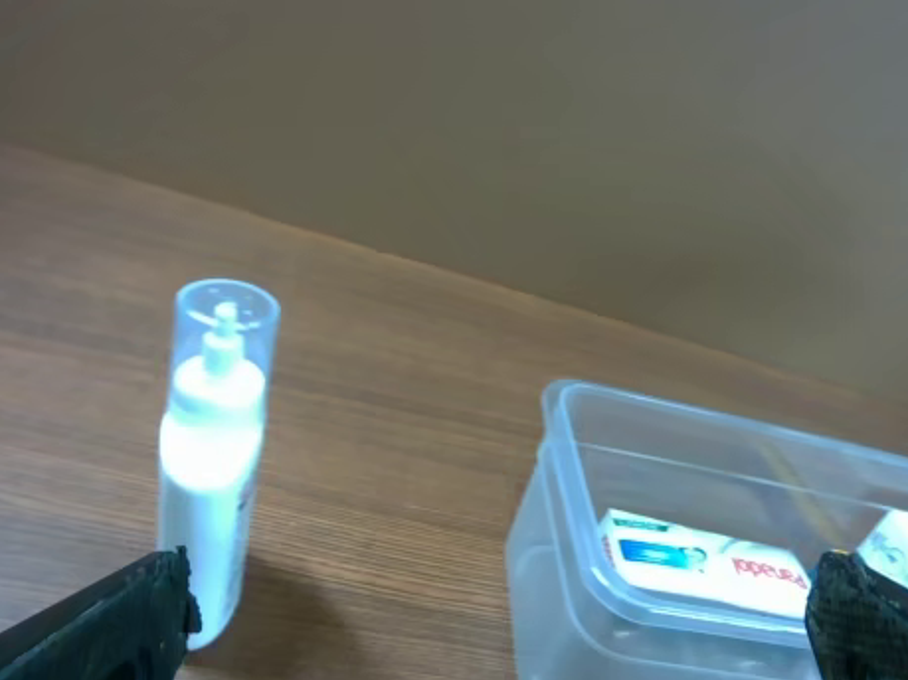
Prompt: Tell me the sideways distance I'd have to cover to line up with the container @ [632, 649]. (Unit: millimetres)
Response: 43 millimetres to the right

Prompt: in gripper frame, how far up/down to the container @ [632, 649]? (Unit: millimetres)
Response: 107 millimetres down

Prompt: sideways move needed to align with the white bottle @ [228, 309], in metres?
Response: 0.081 metres to the left

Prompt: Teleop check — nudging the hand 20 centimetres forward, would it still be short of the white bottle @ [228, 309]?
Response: no

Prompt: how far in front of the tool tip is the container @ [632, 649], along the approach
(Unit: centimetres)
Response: approximately 7.6 centimetres

